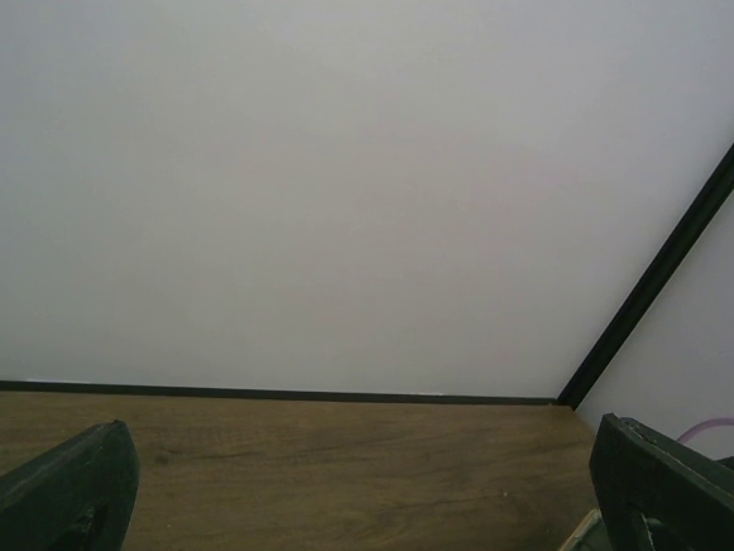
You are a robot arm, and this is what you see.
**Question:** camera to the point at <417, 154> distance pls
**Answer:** 58 cm from the camera.

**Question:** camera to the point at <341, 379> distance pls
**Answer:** 73 cm from the camera.

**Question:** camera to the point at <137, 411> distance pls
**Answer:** 54 cm from the camera.

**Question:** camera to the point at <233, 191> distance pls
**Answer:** 52 cm from the camera.

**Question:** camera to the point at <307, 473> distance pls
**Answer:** 56 cm from the camera.

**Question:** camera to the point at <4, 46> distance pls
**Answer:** 38 cm from the camera.

